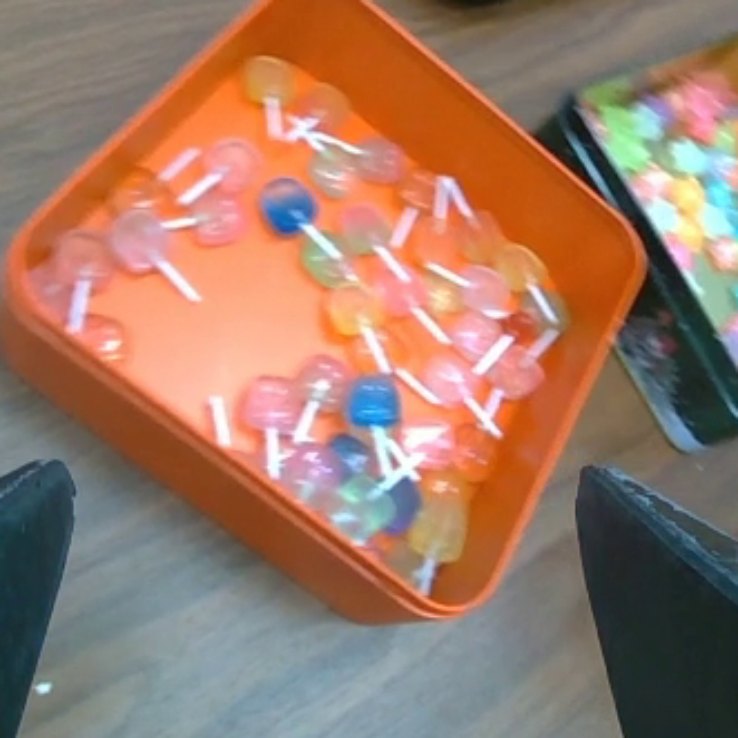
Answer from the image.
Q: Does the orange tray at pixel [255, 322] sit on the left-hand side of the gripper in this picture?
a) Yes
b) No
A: a
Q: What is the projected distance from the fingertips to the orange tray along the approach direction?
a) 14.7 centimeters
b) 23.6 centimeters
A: a
